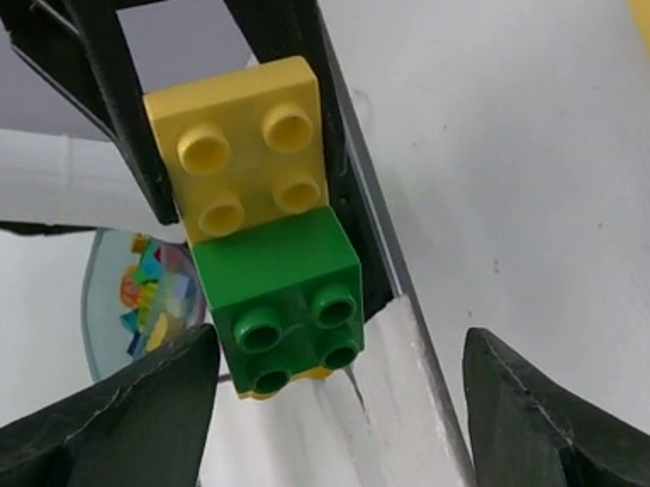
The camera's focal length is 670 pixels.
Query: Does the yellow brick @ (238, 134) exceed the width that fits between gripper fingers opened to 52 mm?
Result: No.
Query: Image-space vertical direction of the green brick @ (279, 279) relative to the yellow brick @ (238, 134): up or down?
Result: down
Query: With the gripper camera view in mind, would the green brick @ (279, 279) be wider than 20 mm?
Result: Yes.
